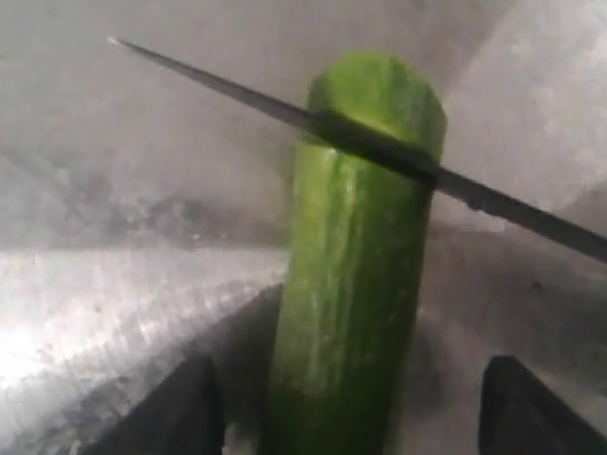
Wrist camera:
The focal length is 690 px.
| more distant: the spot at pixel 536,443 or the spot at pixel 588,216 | the spot at pixel 588,216 |
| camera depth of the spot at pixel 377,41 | 5.1 inches |
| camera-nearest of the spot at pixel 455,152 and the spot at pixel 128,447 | the spot at pixel 128,447 |
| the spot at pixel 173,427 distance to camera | 3.6 inches |
